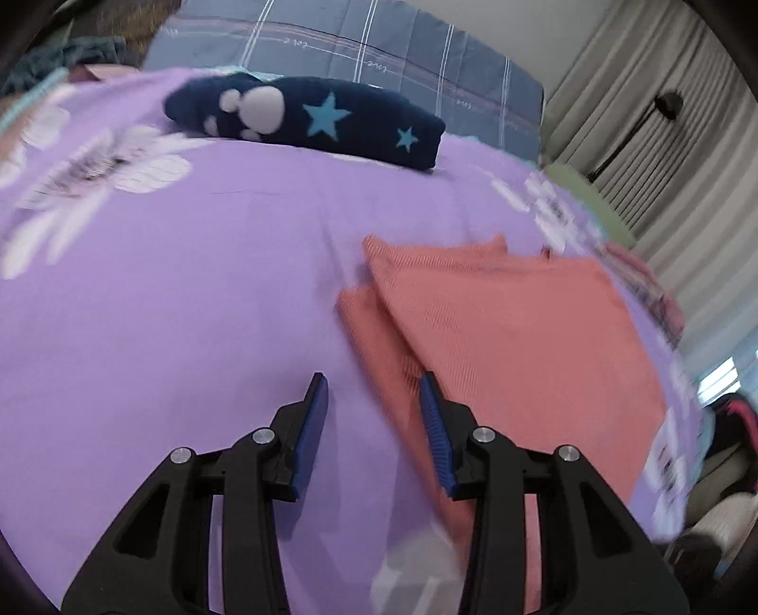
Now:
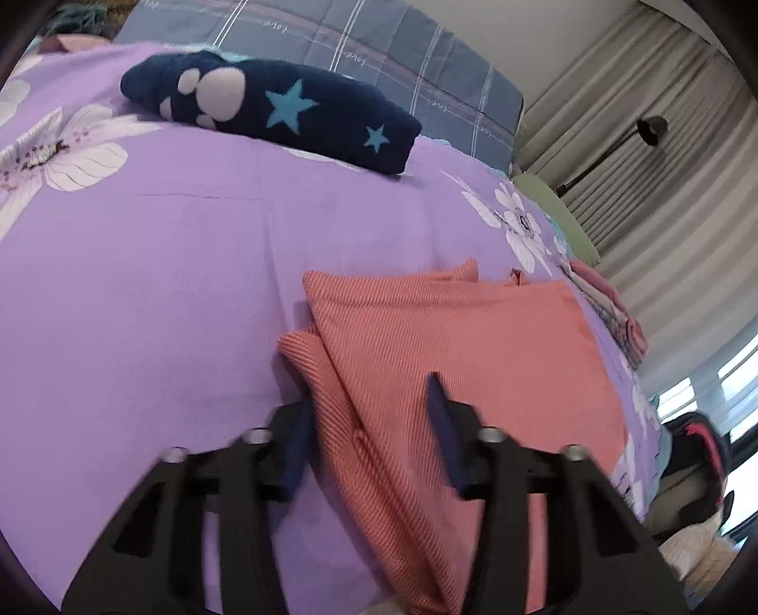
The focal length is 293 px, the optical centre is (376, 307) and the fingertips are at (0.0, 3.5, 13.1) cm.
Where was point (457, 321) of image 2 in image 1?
[493, 288]
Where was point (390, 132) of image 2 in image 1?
[418, 132]
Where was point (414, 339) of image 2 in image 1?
[456, 301]
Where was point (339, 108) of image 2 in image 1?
[370, 115]
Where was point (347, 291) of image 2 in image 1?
[398, 255]
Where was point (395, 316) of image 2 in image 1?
[439, 279]
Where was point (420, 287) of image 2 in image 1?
[459, 256]
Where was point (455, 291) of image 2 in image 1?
[490, 261]
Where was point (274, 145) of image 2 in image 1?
[317, 152]
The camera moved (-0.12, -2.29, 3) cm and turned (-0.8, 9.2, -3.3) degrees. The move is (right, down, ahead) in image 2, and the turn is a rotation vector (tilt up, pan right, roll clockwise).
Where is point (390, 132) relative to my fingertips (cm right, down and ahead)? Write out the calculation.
Match in image 1: (418, 132)
Lens distortion: too large to triangulate
Depth by eye: about 24.9 cm
Right of the camera: about 1.4 cm
Down from the camera: about -17.2 cm
From the fingertips = (right, down, depth) - fingertips = (1.4, -17.2, 24.9) - (0.0, 3.5, 13.1) = (1.4, -20.7, 11.8) cm
Between the fingers? no
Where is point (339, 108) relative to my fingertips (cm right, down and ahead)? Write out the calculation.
Match in image 1: (370, 115)
Lens distortion: too large to triangulate
Depth by eye: about 23.2 cm
Right of the camera: about -3.5 cm
Down from the camera: about -19.2 cm
From the fingertips = (right, down, depth) - fingertips = (-3.5, -19.2, 23.2) - (0.0, 3.5, 13.1) = (-3.5, -22.7, 10.1) cm
Between the fingers? no
